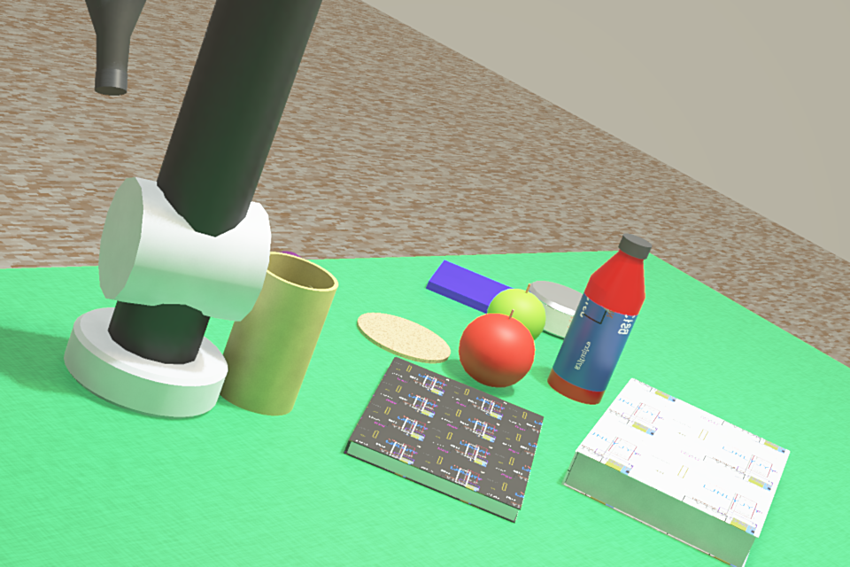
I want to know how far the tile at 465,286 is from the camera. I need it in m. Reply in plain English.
1.83 m.
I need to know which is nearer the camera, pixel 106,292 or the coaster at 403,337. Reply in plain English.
Looks like pixel 106,292.
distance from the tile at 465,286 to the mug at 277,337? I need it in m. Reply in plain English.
0.51 m
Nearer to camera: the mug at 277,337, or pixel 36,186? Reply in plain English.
Pretty sure it's the mug at 277,337.
